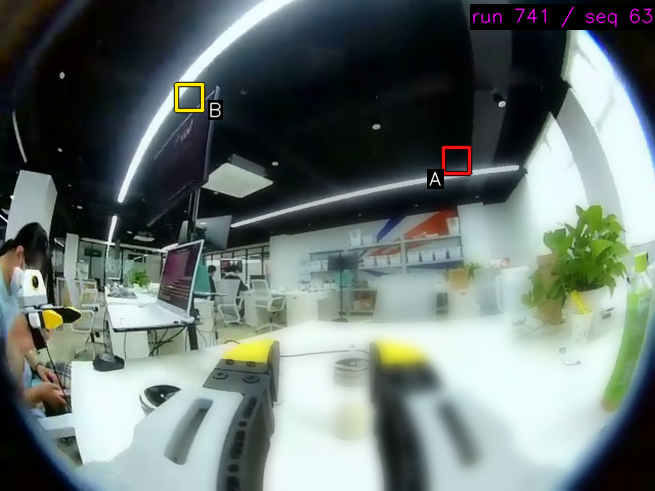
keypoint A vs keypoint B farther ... keypoint A
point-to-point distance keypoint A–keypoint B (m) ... 4.05
